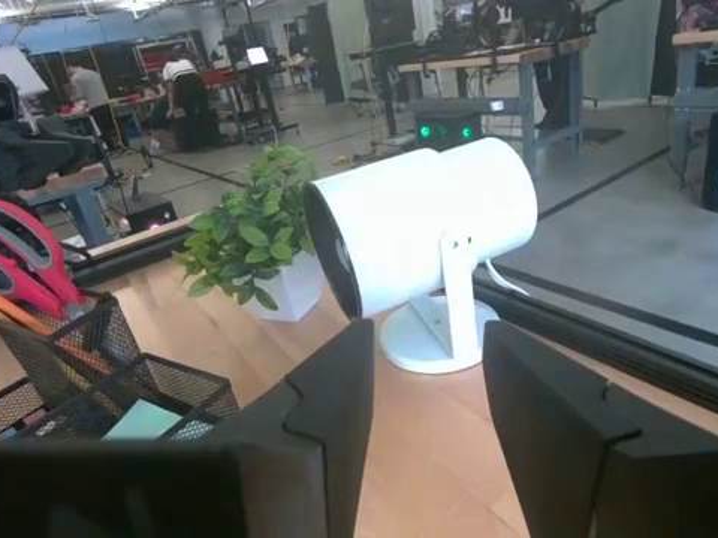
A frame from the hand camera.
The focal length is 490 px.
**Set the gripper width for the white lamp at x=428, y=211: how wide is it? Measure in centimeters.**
Just about 16.2 centimeters.

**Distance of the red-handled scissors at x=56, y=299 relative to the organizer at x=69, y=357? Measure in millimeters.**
67 millimeters or so.

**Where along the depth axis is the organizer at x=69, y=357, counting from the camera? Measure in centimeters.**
The organizer at x=69, y=357 sits about 34.9 centimeters away.

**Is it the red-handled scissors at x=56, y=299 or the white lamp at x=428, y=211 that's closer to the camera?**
That would be the white lamp.

